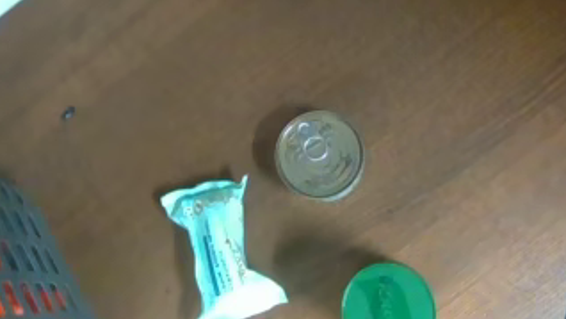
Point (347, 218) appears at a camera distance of 51.5 cm.
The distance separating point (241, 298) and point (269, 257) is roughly 5.9 cm.
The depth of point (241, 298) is 47.1 cm.
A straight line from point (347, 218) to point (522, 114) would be 17.7 cm long.
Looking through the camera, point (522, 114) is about 50.5 cm away.
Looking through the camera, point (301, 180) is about 49.5 cm away.
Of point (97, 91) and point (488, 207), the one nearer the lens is point (488, 207).
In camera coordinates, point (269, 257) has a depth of 52.0 cm.
